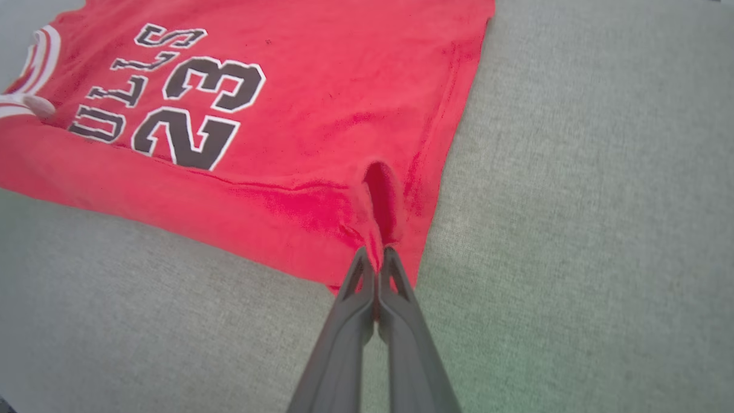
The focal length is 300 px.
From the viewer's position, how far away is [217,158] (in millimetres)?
195

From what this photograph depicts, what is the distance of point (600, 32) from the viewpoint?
0.207 metres

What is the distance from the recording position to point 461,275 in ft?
0.497

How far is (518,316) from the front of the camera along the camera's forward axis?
0.142 meters

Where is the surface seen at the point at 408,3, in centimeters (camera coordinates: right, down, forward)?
(3.1, -15.5, 22.3)

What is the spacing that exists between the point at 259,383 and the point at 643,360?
18.4cm

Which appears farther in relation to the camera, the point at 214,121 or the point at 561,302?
the point at 214,121

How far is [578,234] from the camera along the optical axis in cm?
15.1

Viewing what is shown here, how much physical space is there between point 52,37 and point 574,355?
19.24 inches

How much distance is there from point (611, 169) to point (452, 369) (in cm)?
14.1

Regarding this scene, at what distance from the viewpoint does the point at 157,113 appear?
22.0 cm

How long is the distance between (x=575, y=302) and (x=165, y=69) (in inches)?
12.68

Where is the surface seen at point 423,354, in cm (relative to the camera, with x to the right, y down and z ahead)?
(1.2, 3.1, 6.3)

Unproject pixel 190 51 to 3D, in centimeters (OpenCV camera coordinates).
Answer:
(-14.6, -12.8, 24.2)

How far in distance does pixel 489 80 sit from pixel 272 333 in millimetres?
203

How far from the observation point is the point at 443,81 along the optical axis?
18.7cm

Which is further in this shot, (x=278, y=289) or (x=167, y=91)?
(x=167, y=91)

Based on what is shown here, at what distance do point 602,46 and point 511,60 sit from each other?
0.222ft

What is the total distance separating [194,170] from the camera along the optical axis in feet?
0.609

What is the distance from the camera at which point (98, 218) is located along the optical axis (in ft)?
0.666

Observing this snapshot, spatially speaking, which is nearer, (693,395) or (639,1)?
(693,395)
